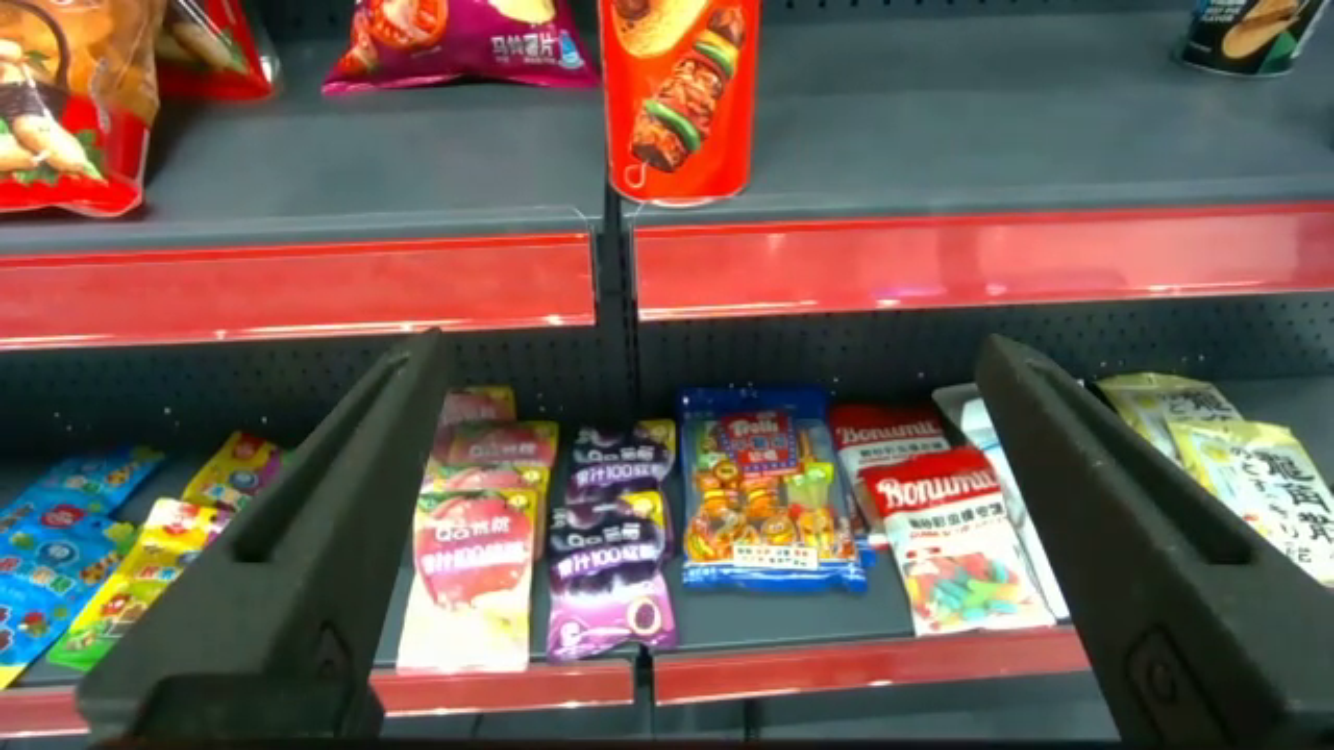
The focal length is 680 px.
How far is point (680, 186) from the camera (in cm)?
29.0
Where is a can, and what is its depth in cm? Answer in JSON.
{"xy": [678, 42], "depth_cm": 25.5}
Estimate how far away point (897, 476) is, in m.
0.659
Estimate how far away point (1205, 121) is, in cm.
36.2
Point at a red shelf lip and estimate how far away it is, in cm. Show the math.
Pixel: (1118, 253)
Edges: (983, 215), (987, 304)
Apparent size = √((987 − 983)² + (304 − 215)²) = 89 px
True size ≈ 3.9 cm
Distance from the camera = focal length × true size / apparent size = 680 × 3.9 / 89 = 29.8 cm
